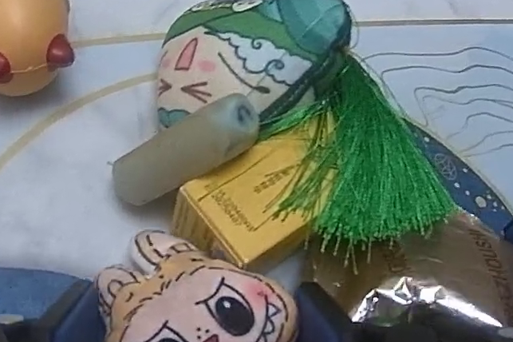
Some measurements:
Operator: To move the tan hamster toy near 2,15 toward the frame edge it is already nearest, should the wrist yaw right or left?
Robot: right
Operator: After rotating the photo 90 degrees clockwise, is the tan hamster toy near 2,15 lower or higher than the plush monster-face charm near 202,335?
Robot: higher
